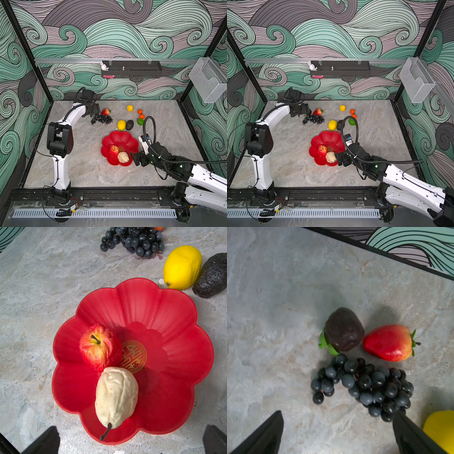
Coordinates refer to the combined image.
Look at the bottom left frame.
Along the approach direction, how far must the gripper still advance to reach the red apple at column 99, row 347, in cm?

14.5 cm

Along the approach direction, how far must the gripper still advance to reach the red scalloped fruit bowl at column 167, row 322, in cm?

21.1 cm

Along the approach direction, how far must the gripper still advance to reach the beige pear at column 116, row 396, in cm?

8.6 cm

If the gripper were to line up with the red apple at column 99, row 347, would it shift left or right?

Left

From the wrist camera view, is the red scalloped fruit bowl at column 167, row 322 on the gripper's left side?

No

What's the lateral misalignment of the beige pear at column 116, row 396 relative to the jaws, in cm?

1.5 cm left

